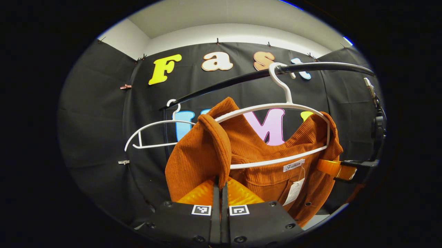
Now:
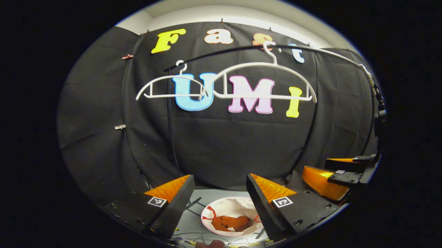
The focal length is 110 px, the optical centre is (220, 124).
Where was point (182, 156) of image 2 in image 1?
hidden
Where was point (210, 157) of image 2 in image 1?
hidden
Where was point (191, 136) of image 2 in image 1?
hidden
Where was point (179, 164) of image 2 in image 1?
hidden
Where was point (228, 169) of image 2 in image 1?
hidden
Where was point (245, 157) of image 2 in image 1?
hidden
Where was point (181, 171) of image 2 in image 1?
hidden
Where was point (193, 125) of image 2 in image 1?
hidden
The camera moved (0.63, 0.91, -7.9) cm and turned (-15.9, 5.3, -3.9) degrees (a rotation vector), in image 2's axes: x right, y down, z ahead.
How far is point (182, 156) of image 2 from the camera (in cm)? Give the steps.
Same point in image 1: hidden, so can't triangulate
Estimated depth: about 78.9 cm
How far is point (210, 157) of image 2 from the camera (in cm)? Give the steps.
Same point in image 1: hidden, so can't triangulate
Estimated depth: about 79.2 cm
